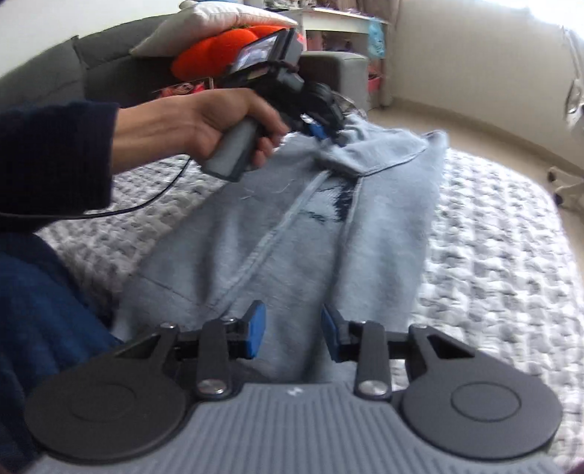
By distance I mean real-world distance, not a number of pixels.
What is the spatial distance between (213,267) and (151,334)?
173 millimetres

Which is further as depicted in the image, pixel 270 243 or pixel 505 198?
pixel 505 198

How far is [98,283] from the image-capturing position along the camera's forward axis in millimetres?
261

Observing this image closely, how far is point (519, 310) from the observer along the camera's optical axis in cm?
18.2

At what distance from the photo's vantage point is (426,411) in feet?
0.14

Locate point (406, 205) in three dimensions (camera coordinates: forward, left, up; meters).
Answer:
(0.296, -0.131, 0.036)

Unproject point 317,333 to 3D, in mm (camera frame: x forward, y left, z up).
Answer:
(194, -19, -71)

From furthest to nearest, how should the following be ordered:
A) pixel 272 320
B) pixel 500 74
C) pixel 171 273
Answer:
pixel 500 74
pixel 171 273
pixel 272 320

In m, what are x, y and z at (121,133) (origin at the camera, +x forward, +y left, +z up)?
(0.186, 0.143, 0.087)

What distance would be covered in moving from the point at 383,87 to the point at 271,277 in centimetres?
211.5

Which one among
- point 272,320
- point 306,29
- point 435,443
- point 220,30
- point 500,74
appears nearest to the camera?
point 435,443

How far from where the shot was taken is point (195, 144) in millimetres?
235

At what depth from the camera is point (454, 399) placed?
4.5cm

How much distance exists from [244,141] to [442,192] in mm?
255

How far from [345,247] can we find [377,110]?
1.98 metres

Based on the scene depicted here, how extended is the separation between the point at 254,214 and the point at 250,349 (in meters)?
0.22

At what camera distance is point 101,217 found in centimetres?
34.8

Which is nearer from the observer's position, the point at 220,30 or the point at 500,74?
the point at 220,30

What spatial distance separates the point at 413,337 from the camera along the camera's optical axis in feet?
0.26

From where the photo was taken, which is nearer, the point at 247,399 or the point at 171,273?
the point at 247,399

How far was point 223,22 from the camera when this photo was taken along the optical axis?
1.721ft

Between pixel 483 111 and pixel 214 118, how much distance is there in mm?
2109

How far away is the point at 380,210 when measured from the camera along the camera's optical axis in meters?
0.29
